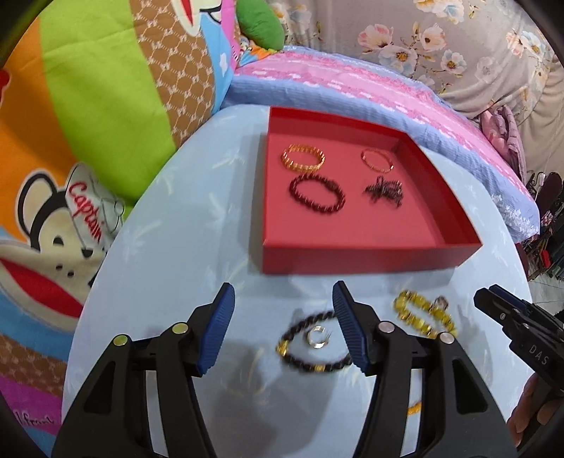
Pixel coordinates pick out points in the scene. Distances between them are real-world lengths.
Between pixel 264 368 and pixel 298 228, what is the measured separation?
13.3 cm

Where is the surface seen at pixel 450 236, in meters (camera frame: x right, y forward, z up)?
(0.217, 0.218, -0.010)

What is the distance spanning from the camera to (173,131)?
263 millimetres

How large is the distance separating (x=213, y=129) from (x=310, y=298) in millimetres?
299

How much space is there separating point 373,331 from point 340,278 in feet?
0.383

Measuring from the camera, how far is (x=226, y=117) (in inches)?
13.73

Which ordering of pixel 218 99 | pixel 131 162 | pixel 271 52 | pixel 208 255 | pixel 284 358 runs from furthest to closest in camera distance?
1. pixel 271 52
2. pixel 218 99
3. pixel 131 162
4. pixel 208 255
5. pixel 284 358

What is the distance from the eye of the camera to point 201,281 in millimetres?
169

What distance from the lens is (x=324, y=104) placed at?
1.382 ft

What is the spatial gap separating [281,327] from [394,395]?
4.84 inches

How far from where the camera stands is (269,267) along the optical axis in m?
0.168

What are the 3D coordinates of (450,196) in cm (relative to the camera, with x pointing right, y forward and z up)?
(22.2, 22.0, 4.2)

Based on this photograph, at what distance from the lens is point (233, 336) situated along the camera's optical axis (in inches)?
5.77

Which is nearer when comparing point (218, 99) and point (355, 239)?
point (355, 239)

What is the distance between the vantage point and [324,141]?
323 mm

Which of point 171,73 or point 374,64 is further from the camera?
point 374,64

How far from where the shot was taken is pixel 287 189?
0.245 metres

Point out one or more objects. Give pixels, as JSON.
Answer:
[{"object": "dark beaded bracelet", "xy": [314, 346]}]
